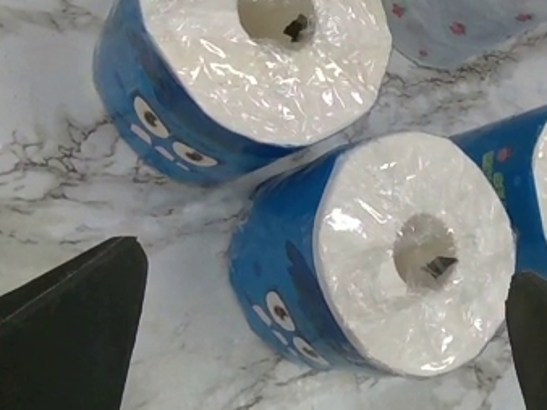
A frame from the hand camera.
Estimate depth: point (411,336). Report lengths in m. Roughly is fine. Just the number.
Answer:
0.26
Order point (151,70) and point (59,128) by distance to the camera: which is closest?
Answer:
point (151,70)
What's the range from the camera to point (243,242) (m)? Roughly is fine. Just the number.
Answer:
0.32
How much farther off is point (300,39) than point (33,342) (m)? Roughly is fine. Just the number.
Answer:
0.16
What distance separates point (496,162) from the camera (m)? Roughly is fine. Just the number.
Answer:
0.34
